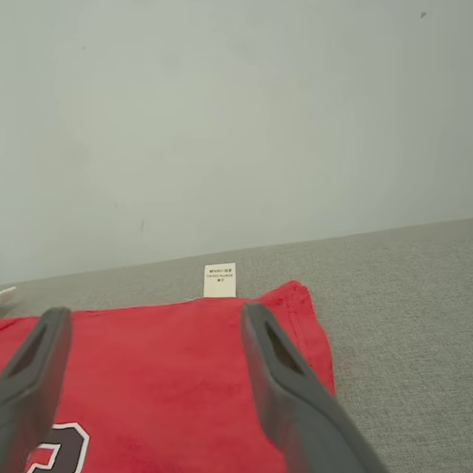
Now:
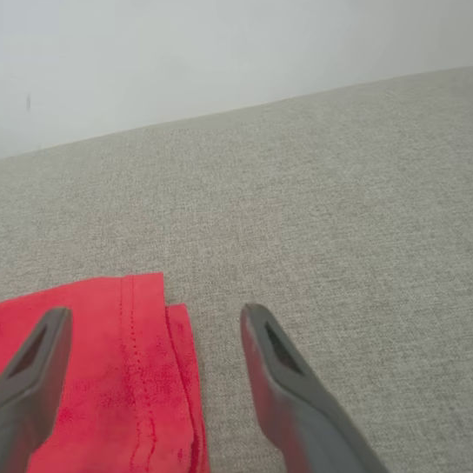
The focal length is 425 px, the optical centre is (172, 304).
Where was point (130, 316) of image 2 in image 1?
hidden
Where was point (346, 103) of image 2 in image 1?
[414, 239]
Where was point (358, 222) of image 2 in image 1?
[440, 322]
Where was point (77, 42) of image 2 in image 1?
[191, 185]
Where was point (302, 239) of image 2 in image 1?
[399, 332]
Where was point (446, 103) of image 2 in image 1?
out of view
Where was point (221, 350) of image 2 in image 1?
[352, 401]
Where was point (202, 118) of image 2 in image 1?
[297, 245]
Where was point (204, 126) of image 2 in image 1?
[301, 251]
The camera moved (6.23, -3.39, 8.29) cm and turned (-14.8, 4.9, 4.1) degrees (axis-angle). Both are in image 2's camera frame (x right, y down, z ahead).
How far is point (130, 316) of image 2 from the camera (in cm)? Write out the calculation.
In image 1: hidden, so can't triangulate
Depth ≈ 18.0 cm
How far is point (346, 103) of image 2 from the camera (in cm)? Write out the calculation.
In image 1: (414, 239)
Lens distortion: small
Without the rotation = (414, 239) rotated by (14.8, -4.9, -4.1) degrees = (376, 108)
Shift in x = 376 − 346 = 30 px
Pixels from centre = 376 − 172 = 204 px
Depth = (focal length × move right − pixels from centre × move ahead) / shift = (425 × 6.23 − 204 × 8.29) / 30 = (2647.75 − 1691.16) / 30 = 956.59 / 30 = 31.9 cm
